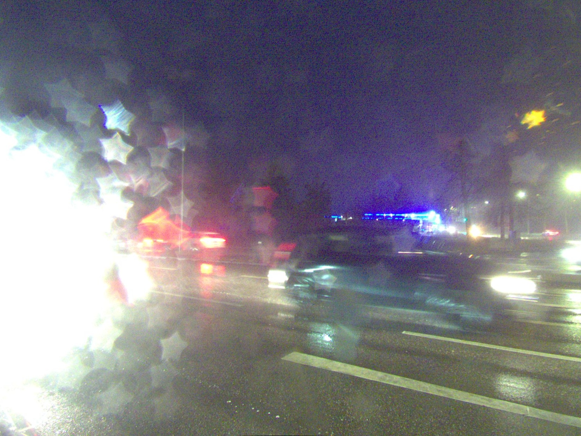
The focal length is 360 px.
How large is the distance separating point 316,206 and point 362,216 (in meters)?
10.0

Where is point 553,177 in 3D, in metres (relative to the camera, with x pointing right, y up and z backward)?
(23.57, 3.48, -32.90)

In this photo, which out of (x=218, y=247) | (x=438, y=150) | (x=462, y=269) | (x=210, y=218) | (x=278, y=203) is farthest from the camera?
(x=210, y=218)

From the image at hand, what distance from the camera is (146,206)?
176 feet

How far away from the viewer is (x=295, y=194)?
37136mm

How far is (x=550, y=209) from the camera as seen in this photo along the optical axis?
114 ft

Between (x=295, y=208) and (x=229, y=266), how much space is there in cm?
2278

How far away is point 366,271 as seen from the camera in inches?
223

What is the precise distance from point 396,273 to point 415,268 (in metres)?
0.29

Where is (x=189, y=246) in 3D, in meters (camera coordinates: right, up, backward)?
(-6.71, -1.86, -23.90)

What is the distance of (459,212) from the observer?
1194 inches

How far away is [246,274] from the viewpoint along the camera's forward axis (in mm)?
11165

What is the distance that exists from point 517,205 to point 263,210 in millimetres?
26304

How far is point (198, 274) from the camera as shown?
23.3 metres

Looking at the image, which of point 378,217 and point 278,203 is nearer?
point 378,217

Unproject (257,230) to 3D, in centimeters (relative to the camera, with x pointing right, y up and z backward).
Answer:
(-309, -111, -3379)

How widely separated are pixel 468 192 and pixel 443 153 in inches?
153

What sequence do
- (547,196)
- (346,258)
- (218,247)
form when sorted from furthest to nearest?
(547,196), (218,247), (346,258)

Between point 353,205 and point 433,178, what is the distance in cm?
732

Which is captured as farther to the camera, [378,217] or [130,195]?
[130,195]

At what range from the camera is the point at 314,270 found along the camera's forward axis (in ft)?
20.4

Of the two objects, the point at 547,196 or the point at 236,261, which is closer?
the point at 236,261

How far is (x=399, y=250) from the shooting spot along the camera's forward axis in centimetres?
584
